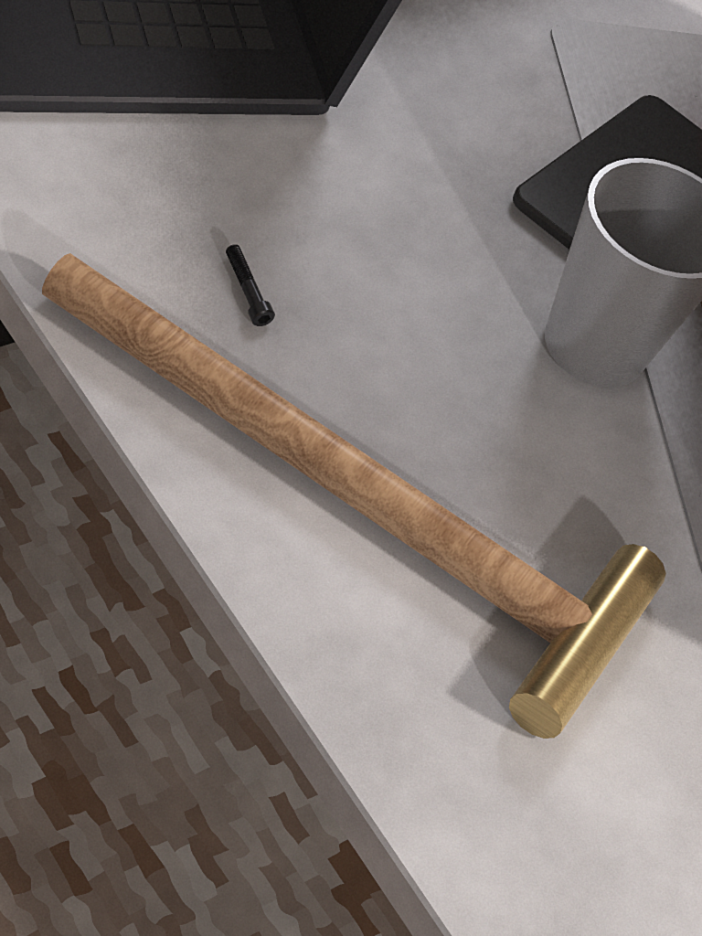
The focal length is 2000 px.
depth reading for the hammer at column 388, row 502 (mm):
939
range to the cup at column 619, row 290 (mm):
984
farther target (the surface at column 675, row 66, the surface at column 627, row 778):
surface at column 675, row 66
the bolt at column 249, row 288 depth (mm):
1016
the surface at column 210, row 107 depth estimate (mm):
1093
